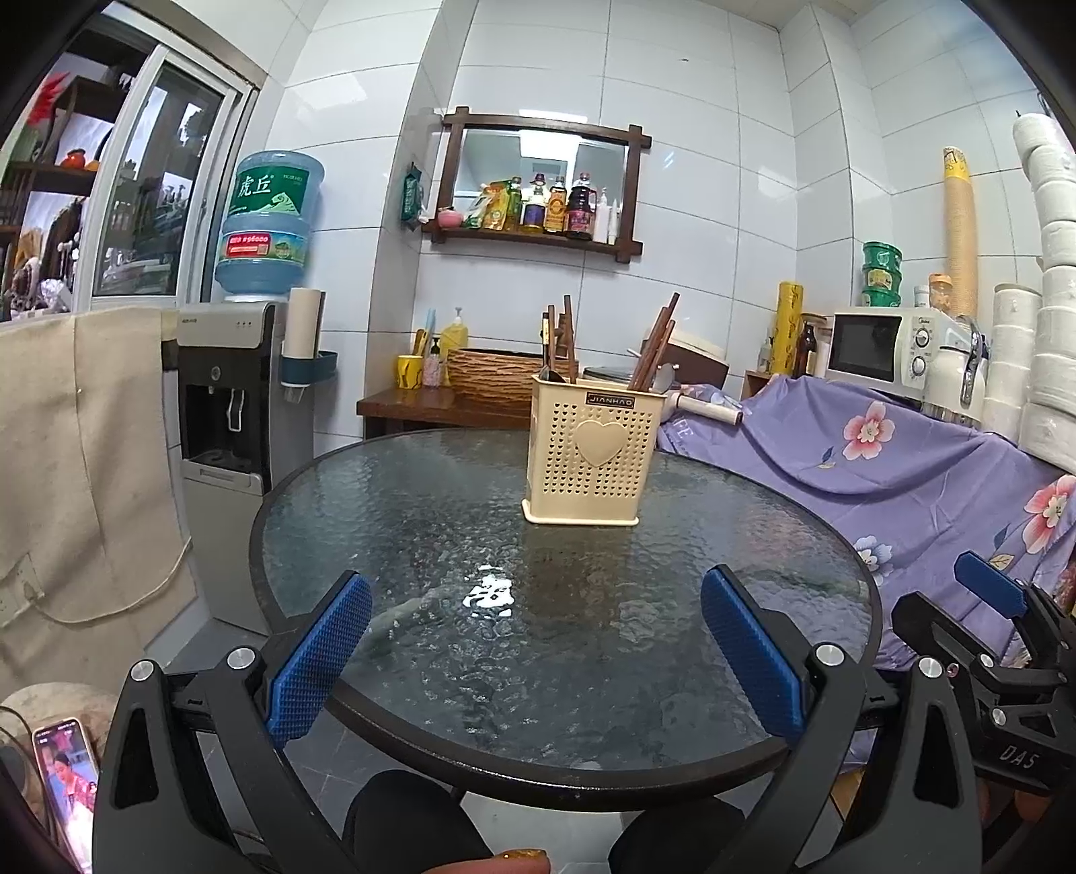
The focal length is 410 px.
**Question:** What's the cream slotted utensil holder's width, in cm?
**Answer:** 13.8 cm.

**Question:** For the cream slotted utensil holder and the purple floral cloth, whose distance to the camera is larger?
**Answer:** The purple floral cloth.

